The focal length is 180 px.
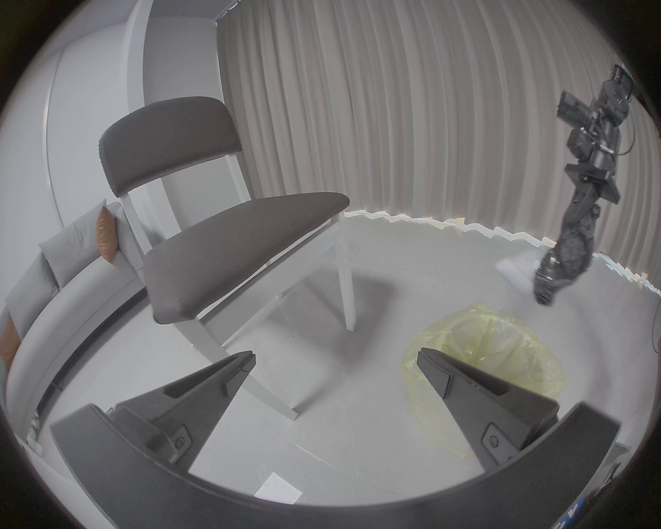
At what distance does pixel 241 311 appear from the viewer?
8.39 inches

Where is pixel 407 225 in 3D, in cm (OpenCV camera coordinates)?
(57.1, -29.1, 126.1)

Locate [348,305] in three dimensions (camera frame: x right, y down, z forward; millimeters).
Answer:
(51, 121, 525)

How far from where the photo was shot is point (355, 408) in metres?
0.38

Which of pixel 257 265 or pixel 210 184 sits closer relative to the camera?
pixel 257 265

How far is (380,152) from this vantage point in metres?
1.21

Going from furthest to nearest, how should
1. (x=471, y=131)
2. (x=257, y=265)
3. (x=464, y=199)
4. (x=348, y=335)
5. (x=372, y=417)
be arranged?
(x=464, y=199) > (x=471, y=131) > (x=348, y=335) > (x=372, y=417) > (x=257, y=265)

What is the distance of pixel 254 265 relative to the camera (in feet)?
0.63

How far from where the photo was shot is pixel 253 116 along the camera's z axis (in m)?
1.48

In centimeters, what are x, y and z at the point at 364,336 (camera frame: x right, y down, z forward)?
(10.9, 24.1, 57.0)

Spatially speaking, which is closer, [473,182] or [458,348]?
[458,348]

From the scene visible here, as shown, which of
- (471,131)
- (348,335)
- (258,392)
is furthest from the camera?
(471,131)

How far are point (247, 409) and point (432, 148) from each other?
1665 mm

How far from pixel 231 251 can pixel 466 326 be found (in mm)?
421

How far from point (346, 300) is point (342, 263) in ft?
0.42

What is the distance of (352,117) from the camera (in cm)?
116.0

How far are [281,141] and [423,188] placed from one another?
1.37m

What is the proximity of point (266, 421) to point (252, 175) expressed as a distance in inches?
90.90

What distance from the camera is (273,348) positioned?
57.3 cm

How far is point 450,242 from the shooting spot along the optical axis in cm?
98.1

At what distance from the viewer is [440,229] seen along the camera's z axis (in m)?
1.15

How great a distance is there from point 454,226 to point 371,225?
0.63 m

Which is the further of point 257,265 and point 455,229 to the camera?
point 455,229
